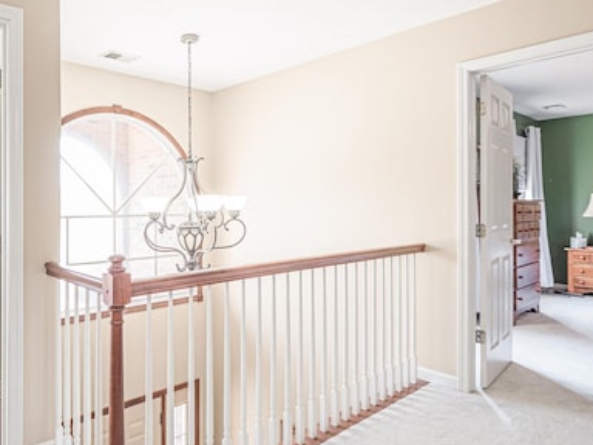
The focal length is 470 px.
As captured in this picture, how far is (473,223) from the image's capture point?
3.21 meters

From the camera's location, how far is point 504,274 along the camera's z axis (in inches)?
145

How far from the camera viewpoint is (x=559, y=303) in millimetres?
6438

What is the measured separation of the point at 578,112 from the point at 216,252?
5309mm

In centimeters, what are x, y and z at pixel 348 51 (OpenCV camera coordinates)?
(38, -133, 372)

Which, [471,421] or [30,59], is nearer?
[30,59]

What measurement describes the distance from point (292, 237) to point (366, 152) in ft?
3.41

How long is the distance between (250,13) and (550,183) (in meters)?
6.05

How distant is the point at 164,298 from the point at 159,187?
112cm

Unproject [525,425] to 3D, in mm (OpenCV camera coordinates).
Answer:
(1191, 1079, 2775)

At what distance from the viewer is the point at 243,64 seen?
3.96 meters

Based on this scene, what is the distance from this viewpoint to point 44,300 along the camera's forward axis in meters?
2.06

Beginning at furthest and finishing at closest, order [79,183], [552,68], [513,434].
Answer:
[552,68]
[79,183]
[513,434]

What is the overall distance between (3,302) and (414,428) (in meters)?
2.18

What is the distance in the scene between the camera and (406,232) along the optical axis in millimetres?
3468

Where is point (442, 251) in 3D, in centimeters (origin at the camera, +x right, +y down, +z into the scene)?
(93, 18, 330)

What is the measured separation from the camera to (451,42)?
319 cm

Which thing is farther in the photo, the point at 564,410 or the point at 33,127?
the point at 564,410

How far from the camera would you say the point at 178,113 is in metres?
4.58

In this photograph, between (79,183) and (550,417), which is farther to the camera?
(79,183)

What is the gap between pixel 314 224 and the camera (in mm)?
4046

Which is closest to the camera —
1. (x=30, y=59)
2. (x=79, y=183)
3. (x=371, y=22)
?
(x=30, y=59)

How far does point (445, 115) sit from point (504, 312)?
1.50 m
